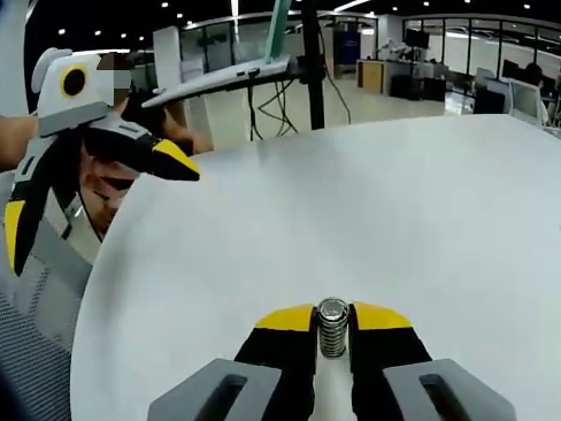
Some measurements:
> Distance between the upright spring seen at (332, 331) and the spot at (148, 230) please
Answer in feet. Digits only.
0.9
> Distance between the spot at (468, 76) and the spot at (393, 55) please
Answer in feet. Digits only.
5.9
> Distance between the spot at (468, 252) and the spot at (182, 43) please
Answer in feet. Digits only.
20.8
